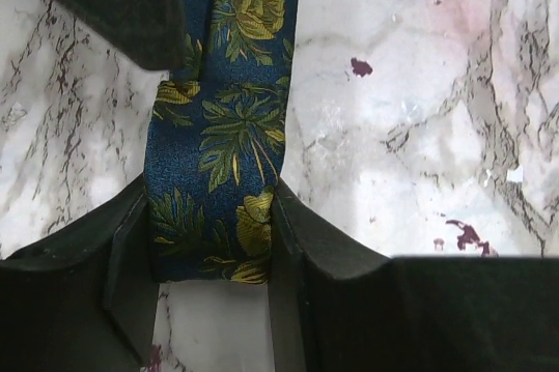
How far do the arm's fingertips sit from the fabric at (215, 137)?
1.5 in
